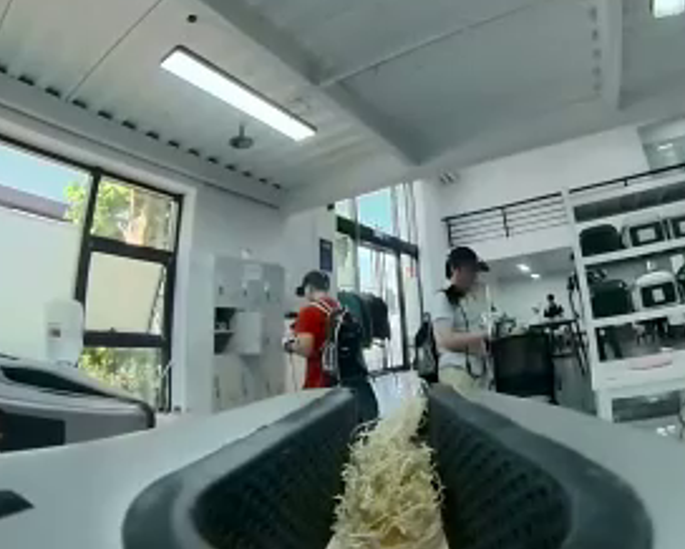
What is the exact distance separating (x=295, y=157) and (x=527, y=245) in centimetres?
314.1

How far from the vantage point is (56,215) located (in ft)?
9.850

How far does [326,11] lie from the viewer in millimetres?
1917

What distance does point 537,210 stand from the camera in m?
4.566

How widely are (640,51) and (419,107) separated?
1.850 meters

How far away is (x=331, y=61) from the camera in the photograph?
7.819 ft

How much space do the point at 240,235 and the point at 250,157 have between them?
0.909 meters

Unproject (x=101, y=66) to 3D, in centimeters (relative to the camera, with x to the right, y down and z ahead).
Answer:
(-178.2, -139.8, 229.2)

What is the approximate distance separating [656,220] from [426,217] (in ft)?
10.537

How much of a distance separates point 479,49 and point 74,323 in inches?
139.19

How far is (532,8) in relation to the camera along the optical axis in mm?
1780

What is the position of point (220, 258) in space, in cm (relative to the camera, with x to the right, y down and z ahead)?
(-114.6, -13.5, 356.9)

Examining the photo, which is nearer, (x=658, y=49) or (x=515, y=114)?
(x=658, y=49)

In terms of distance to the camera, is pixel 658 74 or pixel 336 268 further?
pixel 336 268

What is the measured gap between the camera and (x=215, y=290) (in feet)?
11.537

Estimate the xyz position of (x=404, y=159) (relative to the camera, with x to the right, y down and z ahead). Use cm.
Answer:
(57.3, -107.5, 343.8)

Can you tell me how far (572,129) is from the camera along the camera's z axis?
108.25 inches

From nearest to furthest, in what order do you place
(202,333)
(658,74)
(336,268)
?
(658,74)
(202,333)
(336,268)

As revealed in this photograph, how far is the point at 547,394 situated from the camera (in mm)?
2592

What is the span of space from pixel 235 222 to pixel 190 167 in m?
0.807

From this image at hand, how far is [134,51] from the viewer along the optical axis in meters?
2.177

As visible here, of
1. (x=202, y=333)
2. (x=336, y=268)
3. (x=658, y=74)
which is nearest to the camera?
(x=658, y=74)

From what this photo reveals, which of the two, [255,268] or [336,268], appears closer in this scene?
[255,268]
